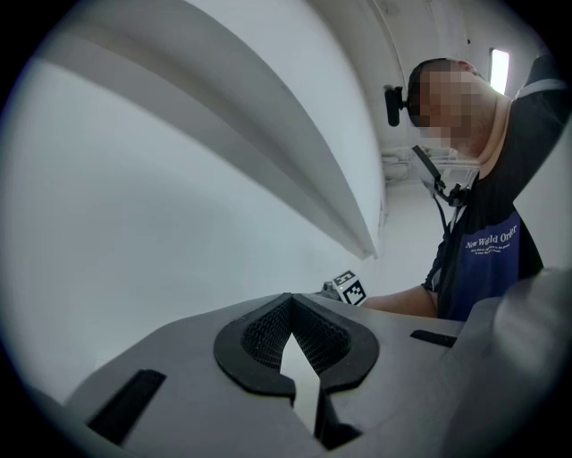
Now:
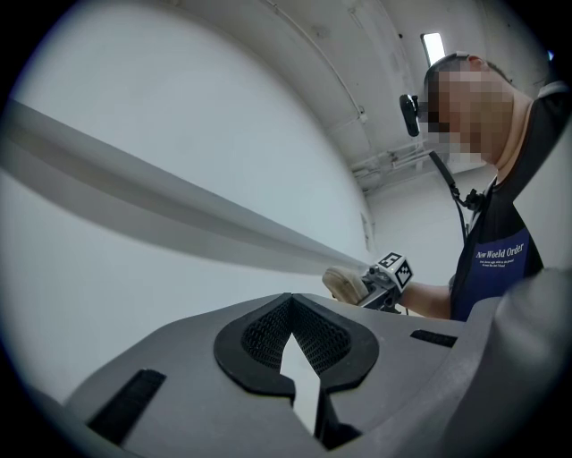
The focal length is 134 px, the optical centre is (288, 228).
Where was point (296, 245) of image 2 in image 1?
[328, 200]
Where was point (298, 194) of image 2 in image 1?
[350, 143]
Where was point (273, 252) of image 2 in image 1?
[308, 198]
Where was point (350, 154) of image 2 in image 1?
[385, 137]
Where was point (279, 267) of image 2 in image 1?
[309, 217]
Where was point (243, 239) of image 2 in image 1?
[284, 169]
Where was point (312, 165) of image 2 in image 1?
[359, 126]
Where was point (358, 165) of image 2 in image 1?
[389, 151]
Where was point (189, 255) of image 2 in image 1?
[223, 159]
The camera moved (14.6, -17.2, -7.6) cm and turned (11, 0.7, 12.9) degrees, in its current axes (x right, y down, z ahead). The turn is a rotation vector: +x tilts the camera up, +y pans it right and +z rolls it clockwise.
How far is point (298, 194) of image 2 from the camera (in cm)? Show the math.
In image 1: (350, 143)
Lens distortion: too large to triangulate
Depth by eye ≈ 70.8 cm
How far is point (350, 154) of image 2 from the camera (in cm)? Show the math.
In image 1: (385, 137)
Lens distortion: too large to triangulate
Depth by eye ≈ 201.6 cm
